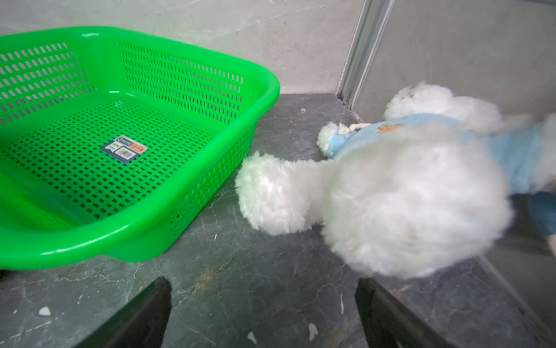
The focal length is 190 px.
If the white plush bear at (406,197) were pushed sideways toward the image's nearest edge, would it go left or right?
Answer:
right
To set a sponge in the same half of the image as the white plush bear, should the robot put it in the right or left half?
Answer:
right
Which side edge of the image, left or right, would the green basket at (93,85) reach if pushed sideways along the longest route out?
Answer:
right
